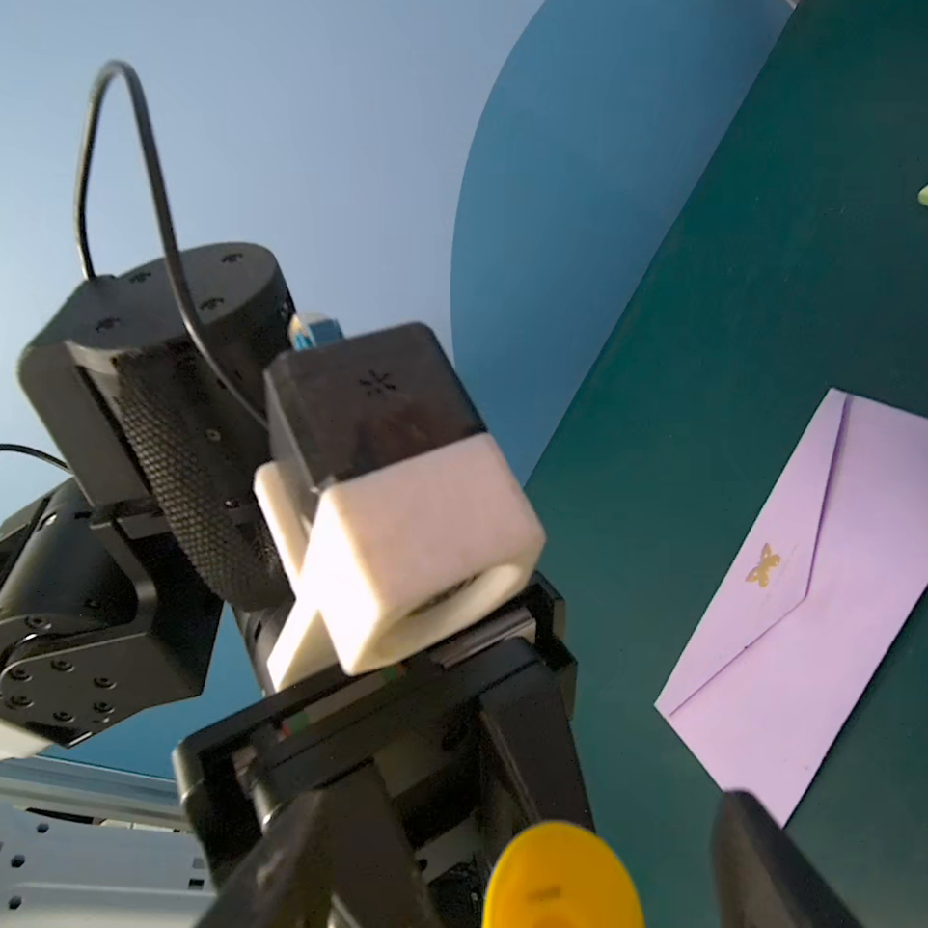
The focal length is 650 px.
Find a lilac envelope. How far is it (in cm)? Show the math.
Pixel: (887, 477)
Edge pixels: (707, 770), (923, 418)
Span in the image = √((923 − 707)² + (770 − 418)²) = 413 px
Physical span ≈ 21.9 cm
Distance from the camera = focal length × physical span ÷ span in the image = 650 × 21.9 ÷ 413 = 34.5 cm
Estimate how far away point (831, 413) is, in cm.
39.7
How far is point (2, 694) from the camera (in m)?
0.215
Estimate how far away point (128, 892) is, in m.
0.352
